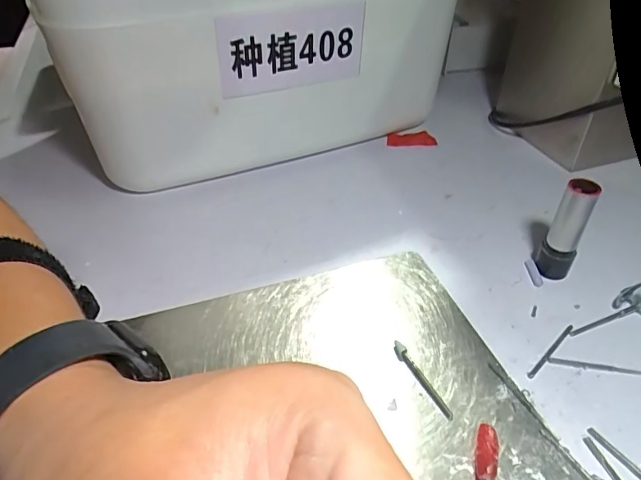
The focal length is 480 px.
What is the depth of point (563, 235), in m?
0.259
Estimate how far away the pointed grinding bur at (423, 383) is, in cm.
22.9
